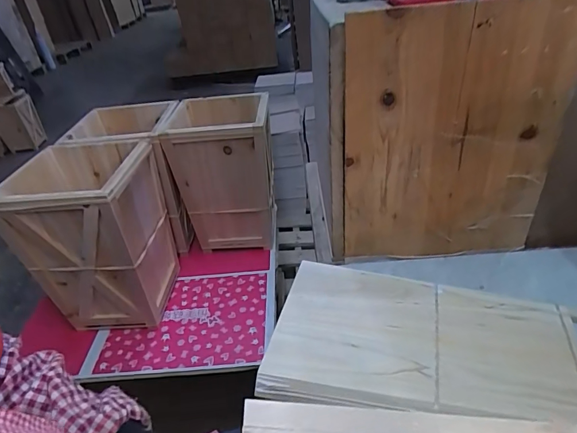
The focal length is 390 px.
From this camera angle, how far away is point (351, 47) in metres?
0.451

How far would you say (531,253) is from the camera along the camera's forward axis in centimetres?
61.8

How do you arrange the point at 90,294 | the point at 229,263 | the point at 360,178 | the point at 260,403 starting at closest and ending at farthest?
the point at 260,403 → the point at 360,178 → the point at 90,294 → the point at 229,263

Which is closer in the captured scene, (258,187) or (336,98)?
(336,98)

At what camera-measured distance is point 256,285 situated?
101.0cm

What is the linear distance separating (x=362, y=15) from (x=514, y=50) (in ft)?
0.615

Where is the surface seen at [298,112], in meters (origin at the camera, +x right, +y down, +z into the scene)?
(0.044, -0.471, 1.763)

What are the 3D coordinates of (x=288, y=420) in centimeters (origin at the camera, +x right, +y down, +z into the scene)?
(0.0, 10.5, 20.1)

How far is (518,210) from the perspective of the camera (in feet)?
1.924

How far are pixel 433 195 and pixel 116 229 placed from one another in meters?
0.562

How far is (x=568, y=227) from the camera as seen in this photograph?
0.636 metres

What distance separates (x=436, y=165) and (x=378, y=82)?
0.145m

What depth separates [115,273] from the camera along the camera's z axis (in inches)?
31.70

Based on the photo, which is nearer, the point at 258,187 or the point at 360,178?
the point at 360,178

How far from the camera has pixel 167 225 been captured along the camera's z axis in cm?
102.2

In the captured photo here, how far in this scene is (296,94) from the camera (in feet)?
5.943

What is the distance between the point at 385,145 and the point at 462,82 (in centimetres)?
11.7

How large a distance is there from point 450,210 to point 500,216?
0.266 ft

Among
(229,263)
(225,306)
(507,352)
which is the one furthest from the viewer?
(229,263)

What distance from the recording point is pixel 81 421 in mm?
282

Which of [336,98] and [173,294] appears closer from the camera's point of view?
[336,98]

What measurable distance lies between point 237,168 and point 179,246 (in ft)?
1.015

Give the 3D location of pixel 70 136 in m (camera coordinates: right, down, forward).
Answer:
(-0.537, -0.197, 0.958)
